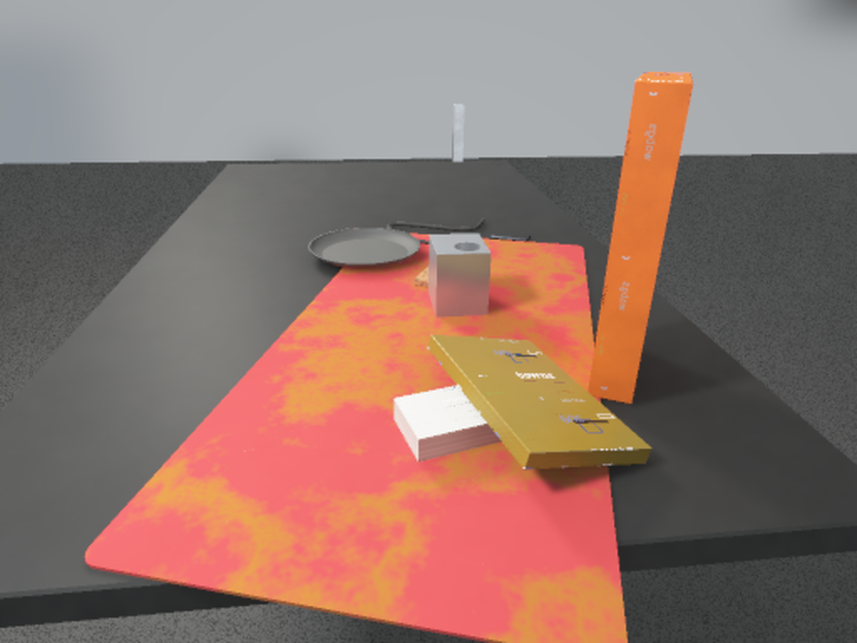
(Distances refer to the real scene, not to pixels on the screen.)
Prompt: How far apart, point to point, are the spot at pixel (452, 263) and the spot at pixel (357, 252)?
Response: 0.235 m

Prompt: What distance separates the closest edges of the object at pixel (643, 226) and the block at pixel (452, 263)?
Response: 0.123 m

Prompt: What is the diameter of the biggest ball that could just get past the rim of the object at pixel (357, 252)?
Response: 0.147 m

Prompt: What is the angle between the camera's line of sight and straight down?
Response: 64 deg

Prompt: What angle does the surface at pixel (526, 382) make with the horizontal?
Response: 14 deg

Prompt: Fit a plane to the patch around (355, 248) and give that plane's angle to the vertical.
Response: 90 deg

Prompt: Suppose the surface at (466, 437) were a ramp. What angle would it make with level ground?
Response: 89 deg

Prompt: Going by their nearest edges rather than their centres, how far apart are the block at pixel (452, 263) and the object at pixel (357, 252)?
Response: 0.078 m

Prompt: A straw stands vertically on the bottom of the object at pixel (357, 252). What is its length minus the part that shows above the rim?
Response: 0.012 m

